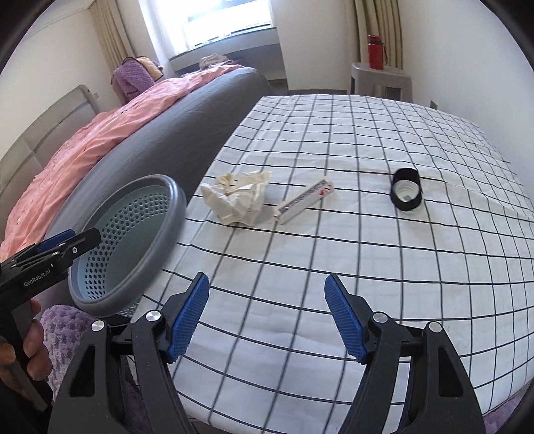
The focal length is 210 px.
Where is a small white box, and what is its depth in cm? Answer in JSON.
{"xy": [303, 199], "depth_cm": 23.4}
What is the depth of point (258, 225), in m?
0.237
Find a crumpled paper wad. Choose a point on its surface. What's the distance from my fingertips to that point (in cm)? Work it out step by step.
Where the fingertips would meet: at (268, 280), depth ≈ 12.9 cm
Crumpled paper wad: at (239, 197), depth ≈ 22.5 cm
Ahead = object depth - fingertip depth = 22.5 - 12.9 = 9.6 cm
Right of the fingertips ≈ -3.2 cm
Down from the fingertips ≈ -6.6 cm
Total distance = sqrt(ahead^2 + right^2 + down^2) = sqrt(9.6^2 + (-3.2)^2 + (-6.6)^2) = 12.1 cm
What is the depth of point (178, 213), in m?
0.250
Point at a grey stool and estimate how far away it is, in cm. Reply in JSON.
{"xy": [380, 78], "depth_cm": 64.0}
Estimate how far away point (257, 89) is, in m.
0.921
